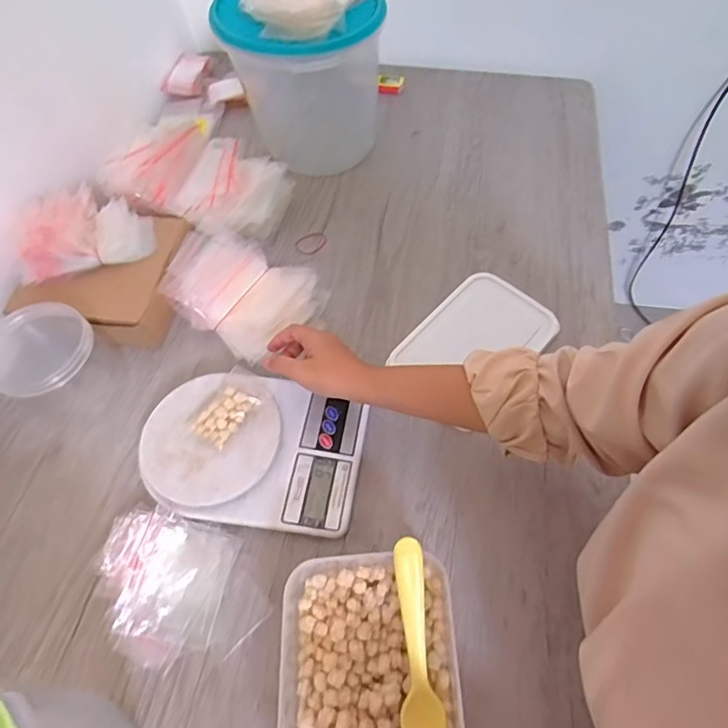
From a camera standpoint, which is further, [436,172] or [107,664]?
[436,172]

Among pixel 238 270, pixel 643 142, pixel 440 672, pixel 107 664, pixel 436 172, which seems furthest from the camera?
pixel 643 142

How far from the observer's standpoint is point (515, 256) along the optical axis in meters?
0.642

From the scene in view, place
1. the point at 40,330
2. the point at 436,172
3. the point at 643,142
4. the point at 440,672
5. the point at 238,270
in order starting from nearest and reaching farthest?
the point at 440,672 → the point at 40,330 → the point at 238,270 → the point at 436,172 → the point at 643,142

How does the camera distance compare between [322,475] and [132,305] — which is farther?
[132,305]

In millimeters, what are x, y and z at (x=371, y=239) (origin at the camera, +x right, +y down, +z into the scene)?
(12, -165, 673)

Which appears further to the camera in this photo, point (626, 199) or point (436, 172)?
point (626, 199)

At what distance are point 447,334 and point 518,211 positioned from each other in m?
0.216

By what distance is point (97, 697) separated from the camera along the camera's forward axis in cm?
45.6

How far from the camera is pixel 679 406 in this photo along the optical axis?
0.920ft

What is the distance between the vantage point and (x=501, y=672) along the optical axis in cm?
44.1

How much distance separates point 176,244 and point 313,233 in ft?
0.567

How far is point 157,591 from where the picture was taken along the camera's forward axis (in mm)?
490

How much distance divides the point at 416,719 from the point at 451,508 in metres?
0.168

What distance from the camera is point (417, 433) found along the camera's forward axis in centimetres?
54.1

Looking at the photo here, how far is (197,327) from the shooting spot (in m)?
0.613

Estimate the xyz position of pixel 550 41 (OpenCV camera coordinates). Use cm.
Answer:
(29.1, -50.2, 75.7)

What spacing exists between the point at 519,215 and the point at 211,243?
1.292ft

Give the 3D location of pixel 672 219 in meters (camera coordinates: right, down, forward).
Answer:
(0.696, -0.326, 1.092)

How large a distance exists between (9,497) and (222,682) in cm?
28.2

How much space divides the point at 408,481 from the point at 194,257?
13.90 inches

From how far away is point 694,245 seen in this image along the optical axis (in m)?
1.153

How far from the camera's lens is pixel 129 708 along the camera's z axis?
0.460m
